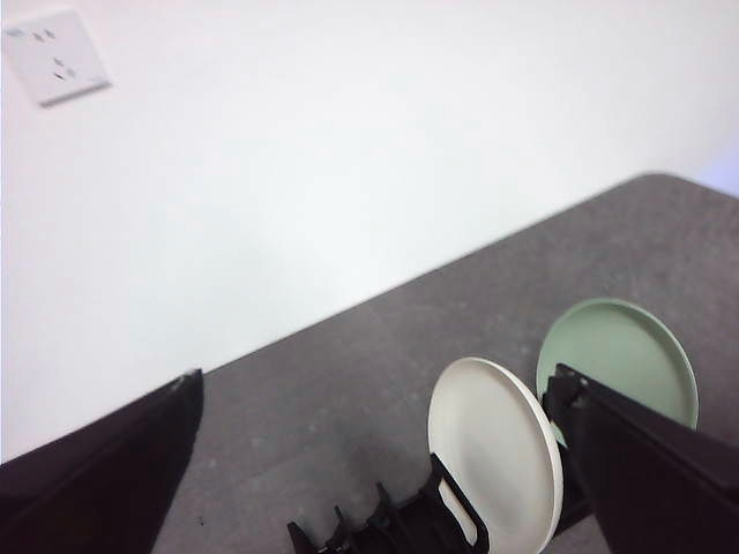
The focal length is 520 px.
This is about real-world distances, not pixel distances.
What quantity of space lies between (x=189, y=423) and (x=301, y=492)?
0.60 m

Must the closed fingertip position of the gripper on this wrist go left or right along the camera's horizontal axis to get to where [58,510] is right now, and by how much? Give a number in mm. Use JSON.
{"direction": "left", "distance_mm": 49}

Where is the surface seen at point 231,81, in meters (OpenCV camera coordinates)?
(-0.199, -0.267, 0.714)

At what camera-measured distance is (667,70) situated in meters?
1.05

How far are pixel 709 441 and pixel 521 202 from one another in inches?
39.34

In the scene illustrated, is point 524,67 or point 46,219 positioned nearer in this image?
point 46,219

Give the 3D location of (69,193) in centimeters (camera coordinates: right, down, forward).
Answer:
(-40.8, -11.2, 69.8)

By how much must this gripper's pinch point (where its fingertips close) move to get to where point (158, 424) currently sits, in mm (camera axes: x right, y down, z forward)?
(-44, 3, -26)

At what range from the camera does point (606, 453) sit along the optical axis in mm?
107

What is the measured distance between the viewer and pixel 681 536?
0.09 meters

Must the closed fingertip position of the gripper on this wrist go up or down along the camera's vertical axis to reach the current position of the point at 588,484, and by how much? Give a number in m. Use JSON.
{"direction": "down", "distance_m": 0.019}

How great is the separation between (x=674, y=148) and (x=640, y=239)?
35.4 centimetres

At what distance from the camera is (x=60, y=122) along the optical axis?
65.8cm

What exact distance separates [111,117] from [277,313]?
1.309 feet

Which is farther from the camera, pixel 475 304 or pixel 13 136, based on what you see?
pixel 475 304

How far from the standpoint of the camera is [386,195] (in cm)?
90.6

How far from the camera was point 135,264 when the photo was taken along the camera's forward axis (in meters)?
0.78

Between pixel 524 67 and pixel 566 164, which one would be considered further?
pixel 566 164

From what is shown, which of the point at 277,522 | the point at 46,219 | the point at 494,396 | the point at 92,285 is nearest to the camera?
the point at 494,396

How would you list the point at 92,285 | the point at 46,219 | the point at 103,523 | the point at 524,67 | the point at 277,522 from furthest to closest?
the point at 524,67
the point at 92,285
the point at 46,219
the point at 277,522
the point at 103,523

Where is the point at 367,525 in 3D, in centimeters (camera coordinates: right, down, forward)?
(-1.2, 28.3, 60.0)

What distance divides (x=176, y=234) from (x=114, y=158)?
0.439ft

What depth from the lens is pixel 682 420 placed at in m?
0.52

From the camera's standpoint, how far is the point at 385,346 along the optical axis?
87.1cm

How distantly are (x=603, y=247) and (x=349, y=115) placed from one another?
519mm

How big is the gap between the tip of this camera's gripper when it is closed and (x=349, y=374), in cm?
71.3

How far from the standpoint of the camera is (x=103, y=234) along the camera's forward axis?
29.03 inches
